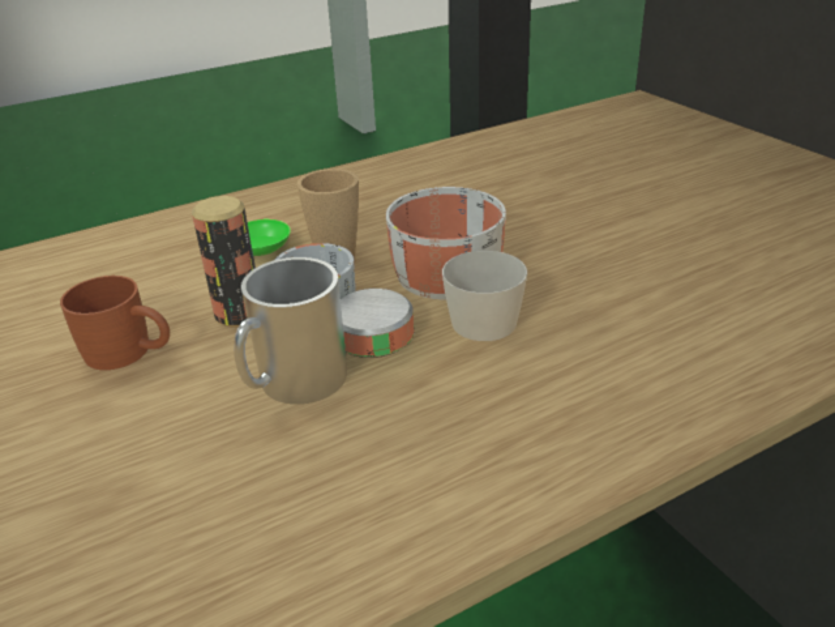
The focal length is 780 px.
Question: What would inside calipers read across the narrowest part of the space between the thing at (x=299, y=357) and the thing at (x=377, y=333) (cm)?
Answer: 0.7

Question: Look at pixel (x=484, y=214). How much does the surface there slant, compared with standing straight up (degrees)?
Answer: 2

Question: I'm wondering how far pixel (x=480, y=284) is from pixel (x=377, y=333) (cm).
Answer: 14.5

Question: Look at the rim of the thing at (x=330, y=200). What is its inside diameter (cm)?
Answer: 6.2

